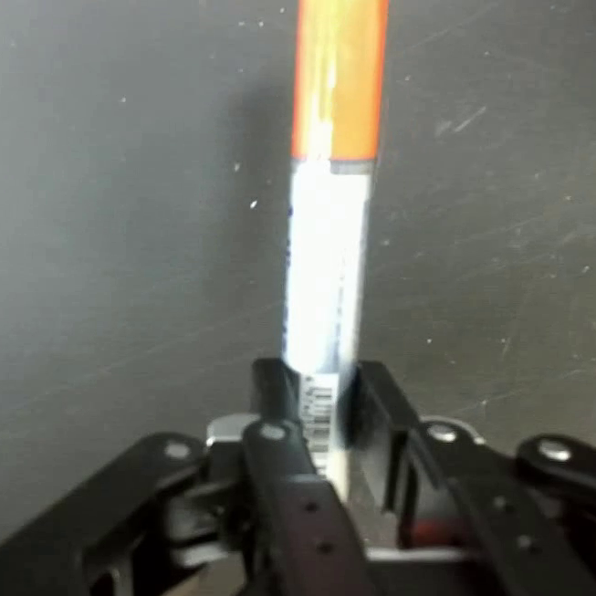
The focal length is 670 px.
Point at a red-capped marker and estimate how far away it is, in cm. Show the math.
Pixel: (329, 252)
Edge pixels: (288, 244), (366, 248)
Apparent size = sqrt((366 - 288)^2 + (248 - 244)^2) = 78 px
Real size ≈ 1.8 cm
Depth = focal length * real size / apparent size = 670 * 1.8 / 78 = 15.5 cm
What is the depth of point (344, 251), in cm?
14.9
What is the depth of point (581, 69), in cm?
21.2
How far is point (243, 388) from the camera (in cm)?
24.3
